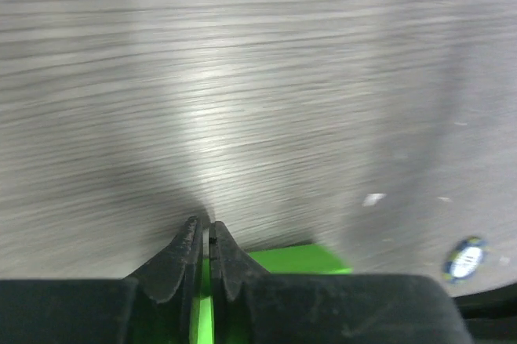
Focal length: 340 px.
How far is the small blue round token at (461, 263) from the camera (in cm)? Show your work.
Physical size ≈ 4.1 cm
Opposite edges: (449, 280), (481, 238)
Apparent size = √((481 - 449)² + (280 - 238)²) = 53 px
Distance = focal length × physical size / apparent size = 340 × 4.1 / 53 = 26.3 cm
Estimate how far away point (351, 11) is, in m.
0.142
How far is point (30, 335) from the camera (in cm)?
3.0
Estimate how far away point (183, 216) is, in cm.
14.9
